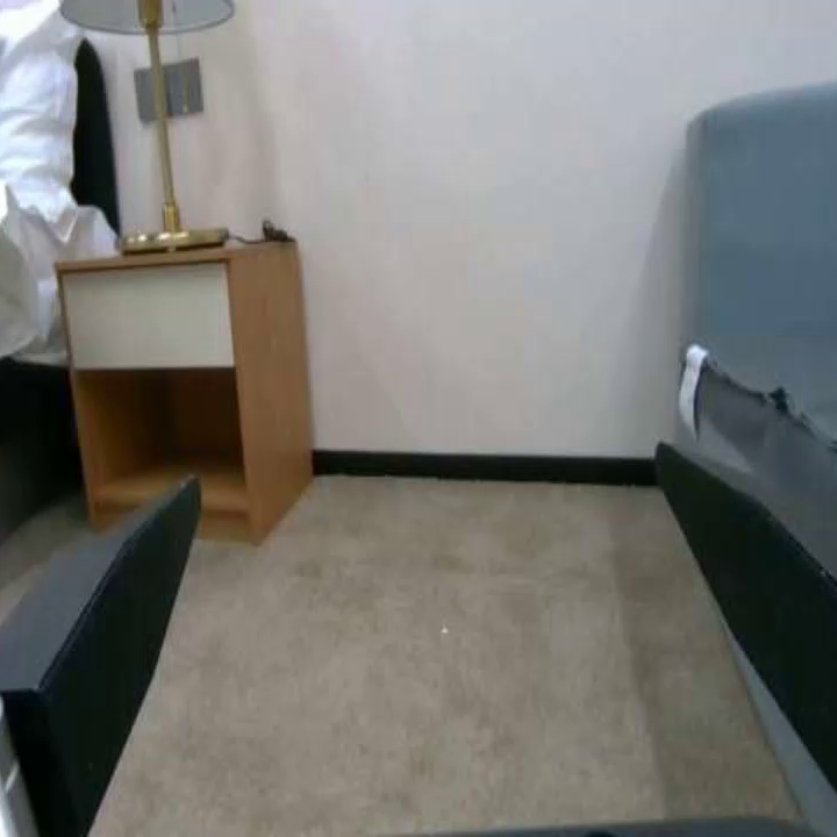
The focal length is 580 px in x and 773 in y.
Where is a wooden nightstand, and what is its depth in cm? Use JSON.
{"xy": [185, 341], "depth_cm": 107.6}
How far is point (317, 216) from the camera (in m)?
1.319
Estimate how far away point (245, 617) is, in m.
0.934
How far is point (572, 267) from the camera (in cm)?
119.9
